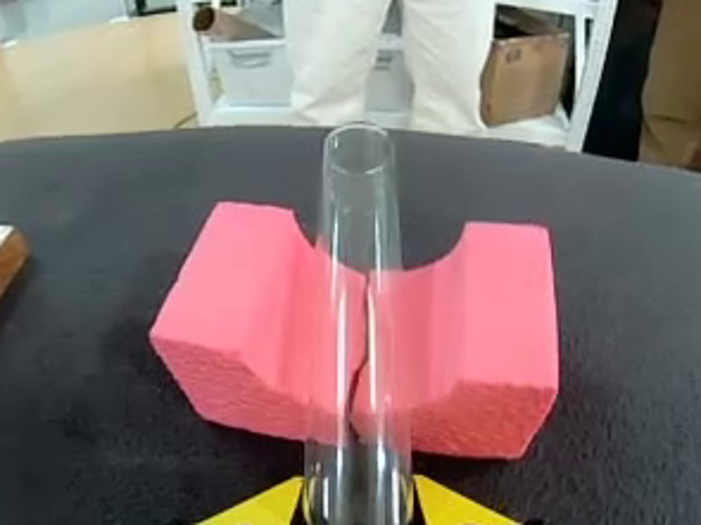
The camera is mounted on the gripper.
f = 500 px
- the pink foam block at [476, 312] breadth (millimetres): 33
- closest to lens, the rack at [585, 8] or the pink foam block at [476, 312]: pink foam block
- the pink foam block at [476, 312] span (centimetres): 5
